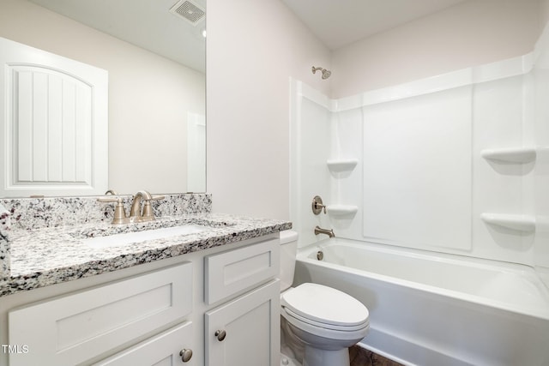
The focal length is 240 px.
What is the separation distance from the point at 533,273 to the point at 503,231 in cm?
30

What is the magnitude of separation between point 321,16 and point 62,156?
213cm

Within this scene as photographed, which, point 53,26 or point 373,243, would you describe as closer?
point 53,26

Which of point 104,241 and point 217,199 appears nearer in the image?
point 104,241

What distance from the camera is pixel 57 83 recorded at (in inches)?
34.9

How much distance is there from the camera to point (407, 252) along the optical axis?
208cm

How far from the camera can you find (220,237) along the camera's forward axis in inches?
29.2

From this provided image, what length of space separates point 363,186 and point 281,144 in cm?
97

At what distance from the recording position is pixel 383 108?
2.23 m

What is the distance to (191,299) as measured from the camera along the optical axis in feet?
2.21

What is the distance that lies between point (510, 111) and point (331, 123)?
1.35m

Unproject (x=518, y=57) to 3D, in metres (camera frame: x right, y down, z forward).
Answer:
(1.69, -0.87, 1.68)

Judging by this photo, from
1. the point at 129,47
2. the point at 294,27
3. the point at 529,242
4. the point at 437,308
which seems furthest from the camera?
the point at 294,27

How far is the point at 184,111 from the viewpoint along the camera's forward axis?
1.28 meters

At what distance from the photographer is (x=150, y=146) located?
1160mm

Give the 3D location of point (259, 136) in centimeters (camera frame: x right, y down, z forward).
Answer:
(-11, -33, 171)

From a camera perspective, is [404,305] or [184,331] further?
[404,305]

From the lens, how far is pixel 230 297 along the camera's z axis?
79 centimetres

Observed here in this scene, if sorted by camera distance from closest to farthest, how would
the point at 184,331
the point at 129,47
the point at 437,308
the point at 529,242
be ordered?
the point at 184,331 < the point at 129,47 < the point at 437,308 < the point at 529,242

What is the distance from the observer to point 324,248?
225 cm

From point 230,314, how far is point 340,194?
192cm

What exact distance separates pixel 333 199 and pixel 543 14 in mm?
1932

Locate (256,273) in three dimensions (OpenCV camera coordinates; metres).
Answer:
(-0.07, 0.33, 0.88)
